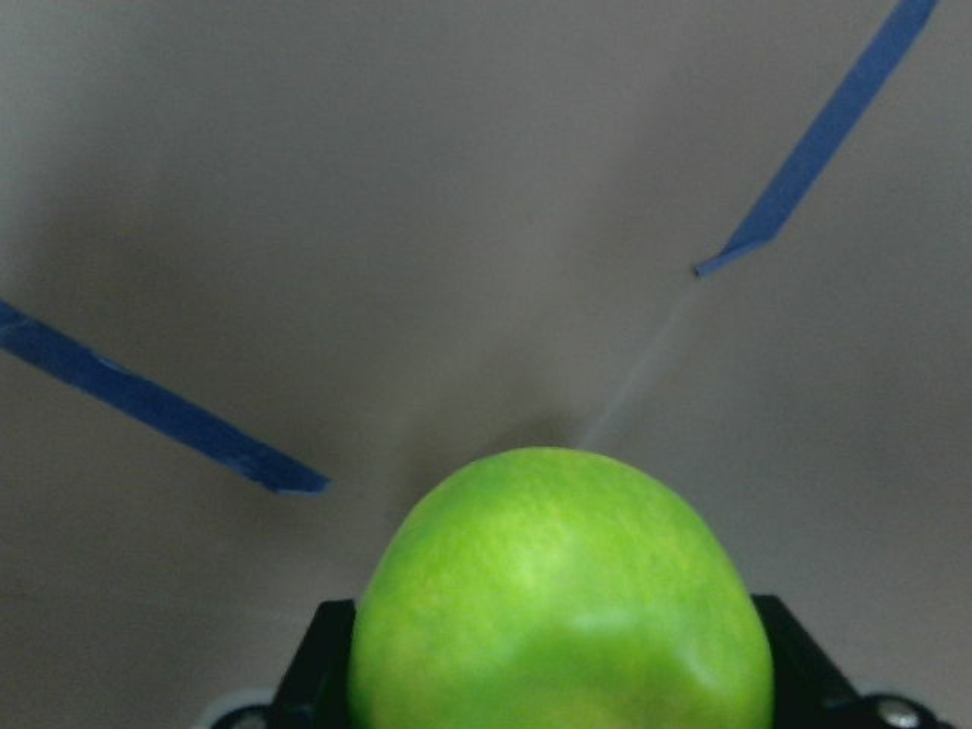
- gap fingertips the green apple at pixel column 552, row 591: 49 millimetres
